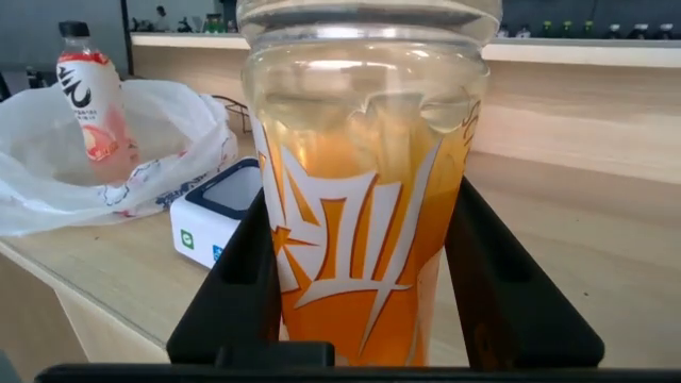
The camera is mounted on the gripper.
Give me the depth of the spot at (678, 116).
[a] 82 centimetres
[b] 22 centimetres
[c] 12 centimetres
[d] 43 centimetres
d
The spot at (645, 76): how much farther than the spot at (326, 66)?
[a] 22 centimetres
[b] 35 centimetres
b
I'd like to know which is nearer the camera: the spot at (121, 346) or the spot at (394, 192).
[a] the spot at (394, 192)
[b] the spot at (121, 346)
a
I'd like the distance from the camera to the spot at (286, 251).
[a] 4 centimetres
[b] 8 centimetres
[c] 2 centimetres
b
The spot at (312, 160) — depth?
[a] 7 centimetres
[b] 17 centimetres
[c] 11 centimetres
a
